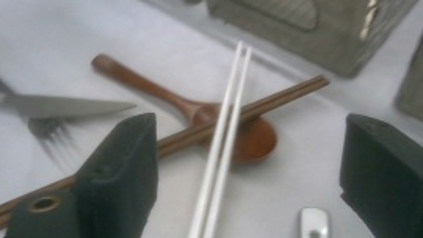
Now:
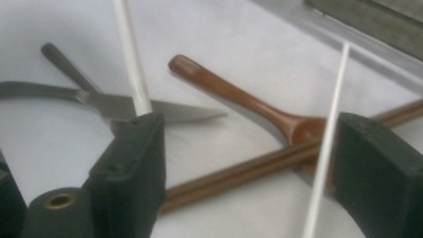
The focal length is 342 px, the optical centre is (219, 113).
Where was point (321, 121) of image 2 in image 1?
[218, 105]
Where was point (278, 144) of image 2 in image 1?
[180, 127]
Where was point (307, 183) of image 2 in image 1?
[204, 159]
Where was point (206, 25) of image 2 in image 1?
[123, 34]
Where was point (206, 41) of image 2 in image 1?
[122, 47]
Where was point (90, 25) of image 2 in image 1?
[11, 35]
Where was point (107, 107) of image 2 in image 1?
[25, 107]
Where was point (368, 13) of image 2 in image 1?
[257, 18]
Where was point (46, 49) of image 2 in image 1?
out of view
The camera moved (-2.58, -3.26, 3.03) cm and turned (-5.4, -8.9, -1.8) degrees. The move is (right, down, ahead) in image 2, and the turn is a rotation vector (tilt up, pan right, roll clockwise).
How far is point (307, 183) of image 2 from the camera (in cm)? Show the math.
Same point in image 1: (204, 159)
Lens distortion: small
Corrected for the turn = (204, 159) rotated by (5.4, 8.9, 1.8) degrees = (256, 127)
Parallax in y = 127 − 183 = -56 px
Pixels from centre = 127 − 113 = 14 px
Depth = (focal length × move down − pixels from centre × move ahead) / parallax = (342 × (-3.26) − 14 × 3.03) / (-56) = (-1114.92 − 42.42) / (-56) = -1157.34 / (-56) = 20.7 cm
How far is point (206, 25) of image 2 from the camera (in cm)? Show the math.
Same point in image 1: (123, 34)
Lens distortion: small
Corrected for the turn = (123, 34) rotated by (5.4, 8.9, 1.8) degrees = (180, 0)
Parallax in x = 180 − 206 = -26 px
Pixels from centre = 180 − 219 = -39 px
Depth = (focal length × move right − pixels from centre × move ahead) / parallax = (342 × (-2.58) − (-39) × 3.03) / (-26) = (-882.36 − (-118.17)) / (-26) = -764.19 / (-26) = 29.4 cm
